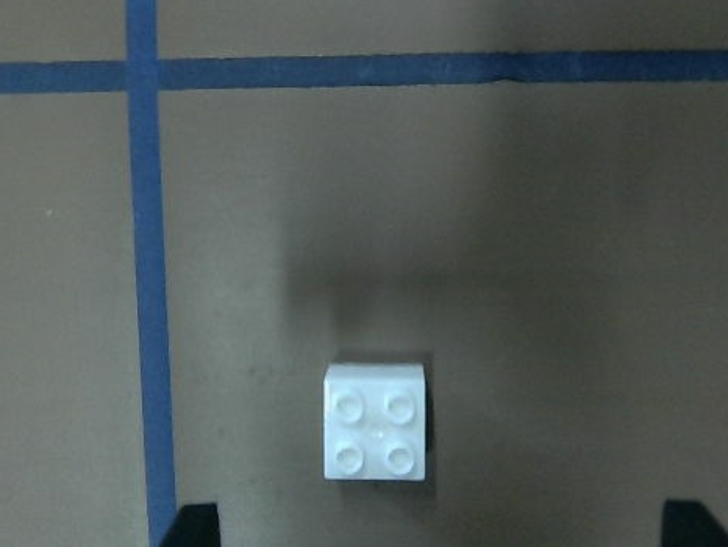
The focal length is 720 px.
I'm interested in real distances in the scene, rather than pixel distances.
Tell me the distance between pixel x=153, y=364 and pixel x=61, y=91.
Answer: 90 millimetres
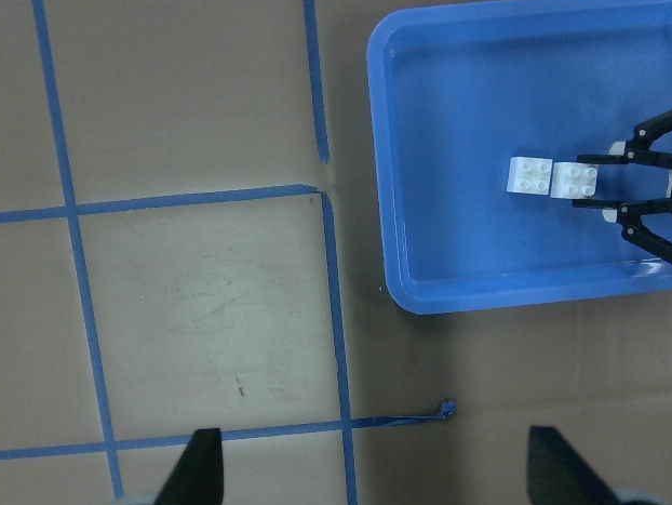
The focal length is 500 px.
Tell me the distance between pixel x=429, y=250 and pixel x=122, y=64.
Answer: 334 millimetres
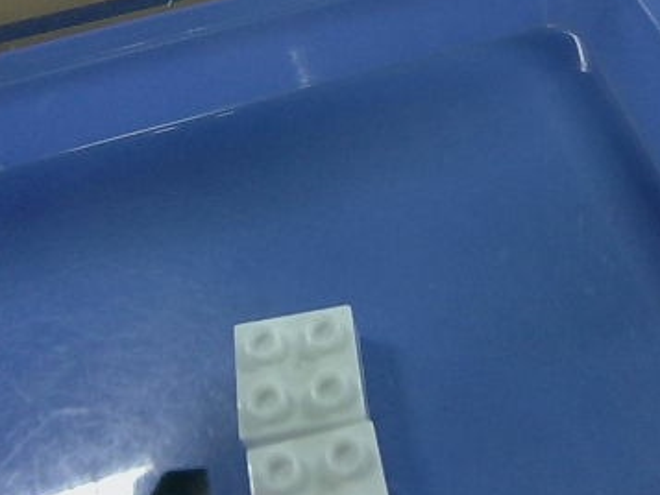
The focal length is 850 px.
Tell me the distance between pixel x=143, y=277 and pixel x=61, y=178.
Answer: 52 millimetres
